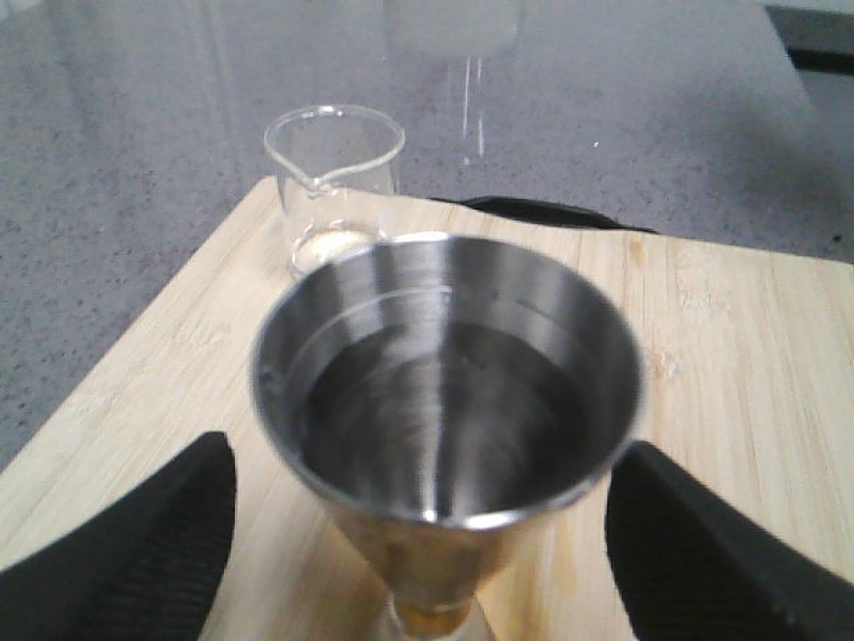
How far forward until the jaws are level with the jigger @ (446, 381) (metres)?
Around 0.011 m.
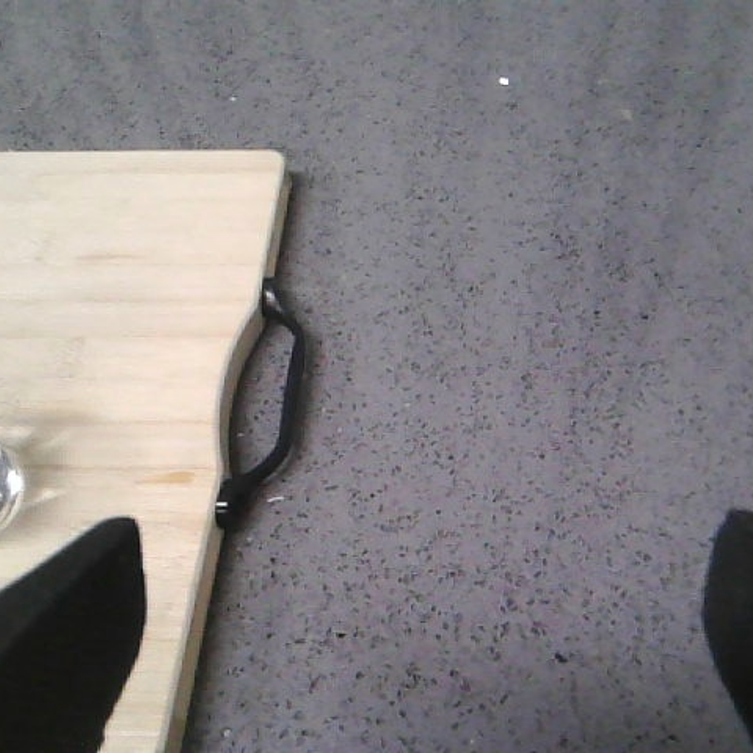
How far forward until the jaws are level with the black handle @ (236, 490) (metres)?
Around 0.142 m.
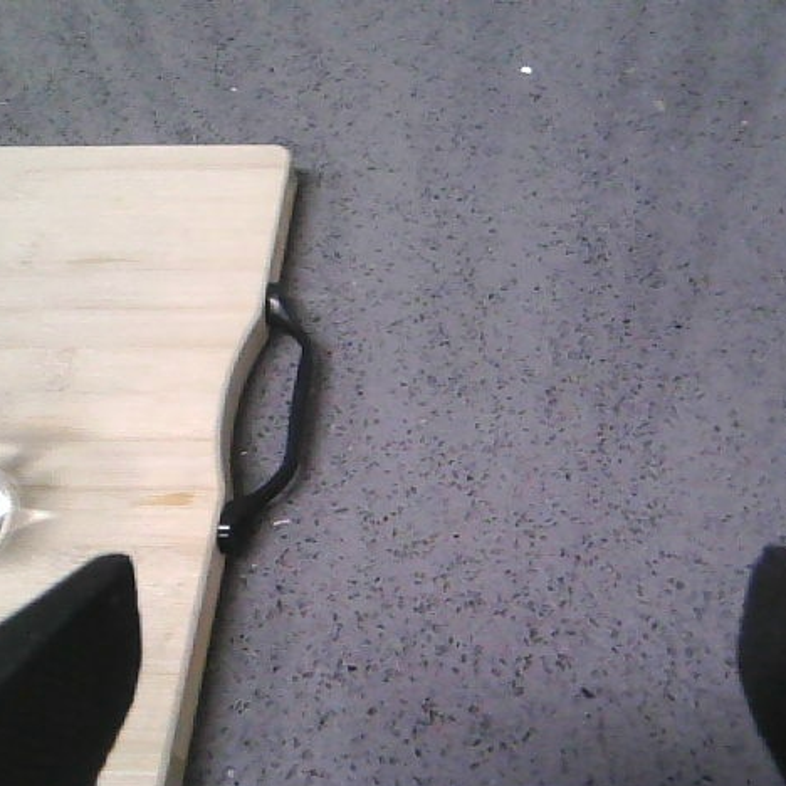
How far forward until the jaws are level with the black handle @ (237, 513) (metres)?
Around 0.142 m.
